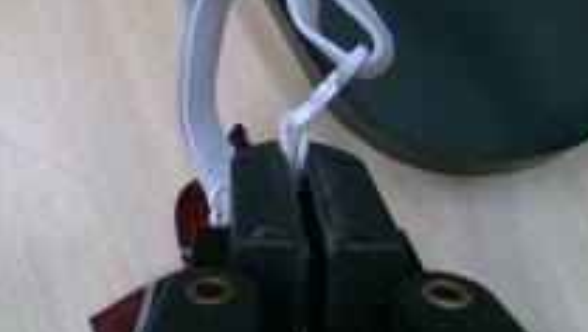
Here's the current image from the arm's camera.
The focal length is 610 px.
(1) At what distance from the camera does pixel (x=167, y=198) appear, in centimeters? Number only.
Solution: 26.2
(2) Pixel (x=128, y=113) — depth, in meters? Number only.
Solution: 0.270
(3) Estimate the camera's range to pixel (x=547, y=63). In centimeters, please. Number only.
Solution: 27.5
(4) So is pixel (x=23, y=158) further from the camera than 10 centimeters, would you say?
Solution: yes
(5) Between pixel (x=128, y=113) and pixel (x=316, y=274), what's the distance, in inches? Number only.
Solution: 8.1
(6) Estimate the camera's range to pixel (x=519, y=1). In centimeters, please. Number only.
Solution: 28.1
